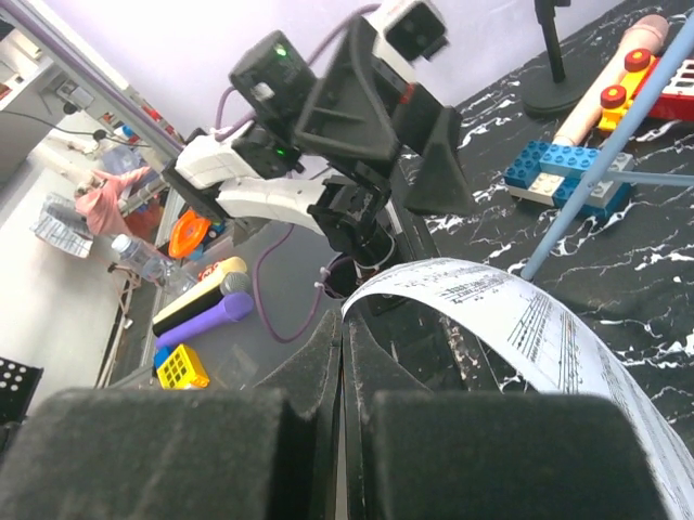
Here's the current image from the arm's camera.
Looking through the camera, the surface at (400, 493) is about 1.2 inches away.
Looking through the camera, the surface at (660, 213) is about 17.6 inches away.
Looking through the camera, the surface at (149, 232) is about 53.8 inches away.
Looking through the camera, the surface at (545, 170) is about 20.8 inches away.
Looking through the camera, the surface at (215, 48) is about 27.3 inches away.
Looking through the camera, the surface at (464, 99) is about 30.4 inches away.
